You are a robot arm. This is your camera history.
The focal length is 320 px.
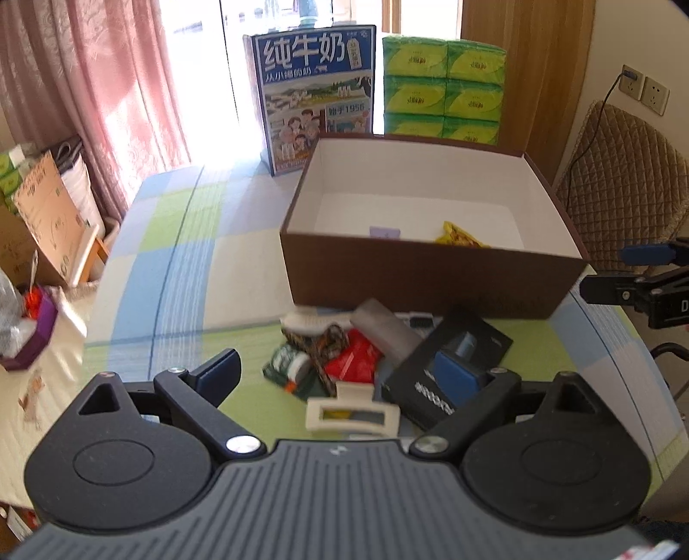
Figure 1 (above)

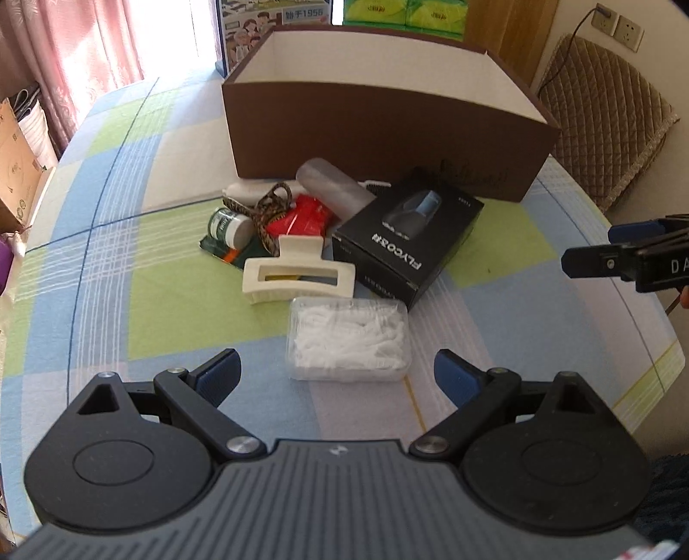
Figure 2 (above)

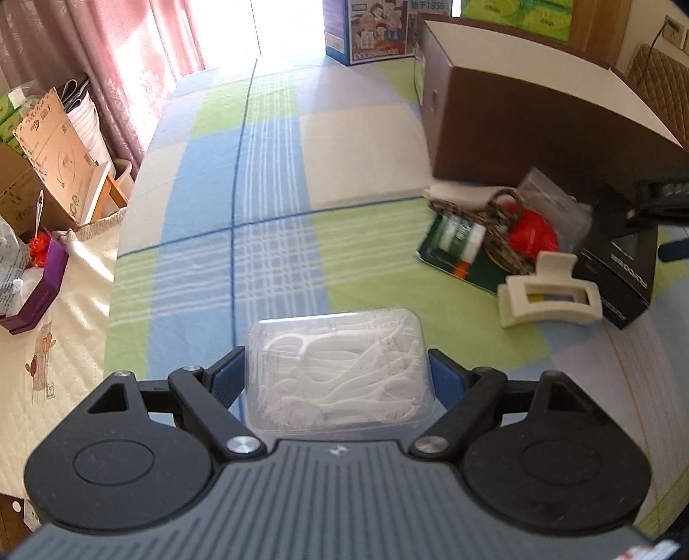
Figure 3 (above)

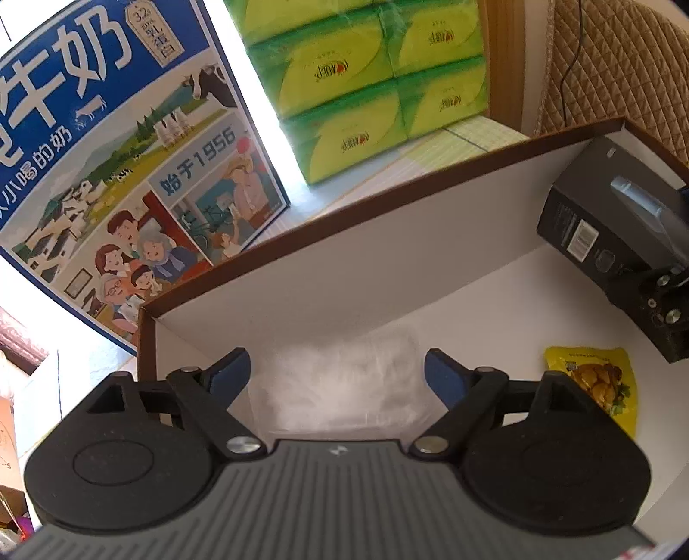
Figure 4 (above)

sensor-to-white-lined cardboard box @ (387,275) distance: 7.3 in
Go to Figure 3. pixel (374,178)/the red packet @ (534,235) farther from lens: pixel (374,178)
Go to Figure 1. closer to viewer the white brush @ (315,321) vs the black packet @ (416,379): the black packet
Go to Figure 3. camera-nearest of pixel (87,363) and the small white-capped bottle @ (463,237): the small white-capped bottle @ (463,237)
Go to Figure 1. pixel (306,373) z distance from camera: 13.0 in
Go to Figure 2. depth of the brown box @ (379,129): 11.1 in
